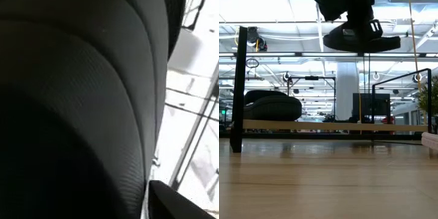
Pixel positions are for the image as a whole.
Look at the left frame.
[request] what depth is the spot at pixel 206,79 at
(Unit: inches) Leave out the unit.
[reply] 141
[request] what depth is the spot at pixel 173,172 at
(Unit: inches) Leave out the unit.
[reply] 157
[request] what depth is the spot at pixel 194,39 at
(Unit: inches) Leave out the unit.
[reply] 137
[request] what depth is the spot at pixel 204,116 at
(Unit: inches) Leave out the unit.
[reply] 145
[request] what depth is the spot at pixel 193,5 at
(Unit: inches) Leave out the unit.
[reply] 129
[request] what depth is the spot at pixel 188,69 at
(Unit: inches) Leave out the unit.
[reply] 141
